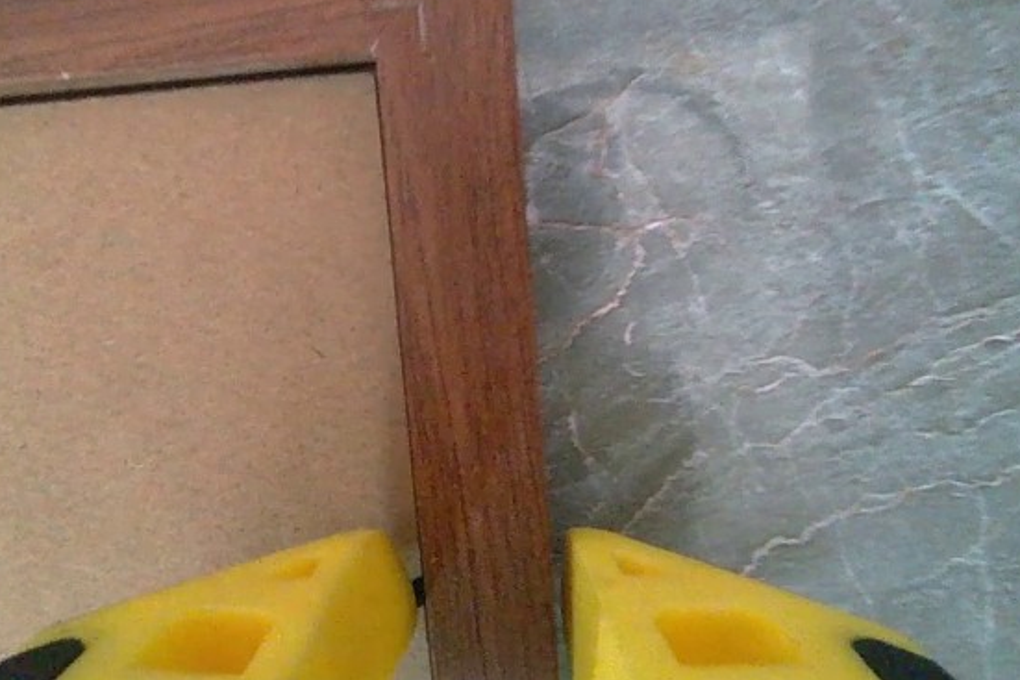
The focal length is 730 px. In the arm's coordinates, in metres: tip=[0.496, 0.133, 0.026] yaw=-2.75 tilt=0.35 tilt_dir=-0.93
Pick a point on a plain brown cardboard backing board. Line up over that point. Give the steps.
Plain brown cardboard backing board: pixel (130, 347)
Spot straight below the gripper: (463, 562)
Gap right in the image ≈ -0.044 m
Gap up in the image ≈ 0.027 m
Image right, in the arm's axes = (cos(yaw), sin(yaw)) = (cos(-2.75), sin(-2.75)) = (-0.924, -0.382)
Image up, in the arm's axes = (-sin(yaw), cos(yaw)) = (0.382, -0.924)
Move = gap right · image right + gap up · image up = -0.044 · (-0.924, -0.382) + 0.027 · (0.382, -0.924) = (0.051, -0.008) m
Target = tip + move = (0.496, 0.133) + (0.051, -0.008) = (0.547, 0.125) m
Distance to move = √(0.051² + (-0.008)²) = 0.052 m
Already lined up (within 0.02 m)? 0.052 ≥ 0.02, so no
